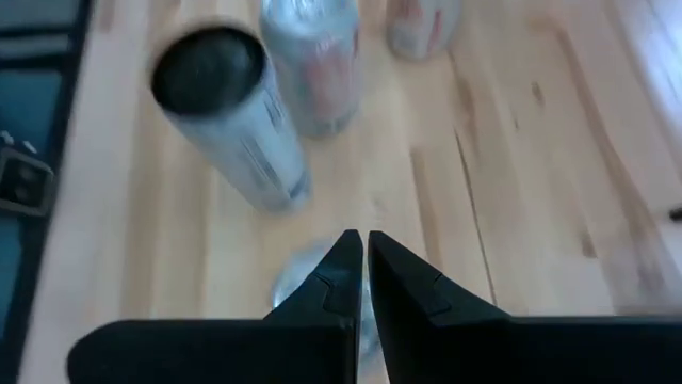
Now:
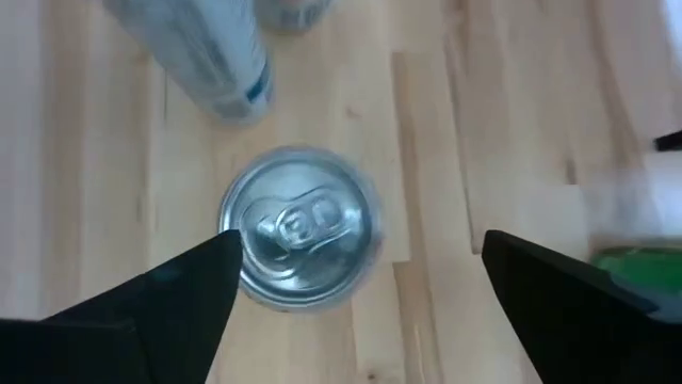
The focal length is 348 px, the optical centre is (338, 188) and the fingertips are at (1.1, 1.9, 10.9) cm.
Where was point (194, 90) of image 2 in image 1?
[248, 193]
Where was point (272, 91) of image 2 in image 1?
[309, 188]
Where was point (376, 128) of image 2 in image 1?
[400, 214]
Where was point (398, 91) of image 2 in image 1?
[417, 181]
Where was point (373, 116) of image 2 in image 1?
[397, 204]
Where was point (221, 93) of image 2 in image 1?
[269, 194]
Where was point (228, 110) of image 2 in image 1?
[274, 206]
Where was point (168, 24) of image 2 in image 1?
[237, 154]
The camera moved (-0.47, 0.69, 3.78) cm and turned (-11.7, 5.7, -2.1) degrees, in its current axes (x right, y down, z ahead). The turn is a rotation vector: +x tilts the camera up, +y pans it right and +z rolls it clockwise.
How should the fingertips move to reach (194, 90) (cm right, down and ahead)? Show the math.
Same point in image 1: (248, 193)
Lens distortion: small
With the camera's turn undone = (248, 193) rotated by (11.7, -5.7, 2.1) degrees = (209, 116)
Parallax in y = 116 - 90 = 26 px
Pixels from centre = 116 - 188 = -72 px
Depth = (focal length · move down - pixels from centre · move ahead) / parallax = (348 · 0.69 - (-72) · 3.78) / 26 = (240.12 - (-272.16)) / 26 = 512.28 / 26 = 19.7 cm
Right of the camera = (x - centre x) · depth / focal length = (194 - 338) · 19.7 / 348 = -8.2 cm
Down from the camera = (y - centre y) · depth / focal length = (90 - 188) · 19.7 / 348 = -5.5 cm
From the fingertips = (right, down, depth) - fingertips = (-8.2, -5.5, 19.7) - (1.1, 1.9, 10.9) = (-9.3, -7.4, 8.8) cm
Between the fingers? no
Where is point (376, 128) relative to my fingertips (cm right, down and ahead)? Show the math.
Same point in image 1: (400, 214)
Lens distortion: small
With the camera's turn undone = (400, 214) rotated by (11.7, -5.7, 2.1) degrees = (365, 144)
Parallax in y = 144 - 128 = 16 px
Pixels from centre = 144 - 188 = -44 px
Depth = (focal length · move down - pixels from centre · move ahead) / parallax = (348 · 0.69 - (-44) · 3.78) / 16 = (240.12 - (-166.32)) / 16 = 406.44 / 16 = 25.4 cm
Right of the camera = (x - centre x) · depth / focal length = (376 - 338) · 25.4 / 348 = 2.8 cm
Down from the camera = (y - centre y) · depth / focal length = (128 - 188) · 25.4 / 348 = -4.4 cm
From the fingertips = (right, down, depth) - fingertips = (2.8, -4.4, 25.4) - (1.1, 1.9, 10.9) = (1.7, -6.3, 14.5) cm
Between the fingers? no
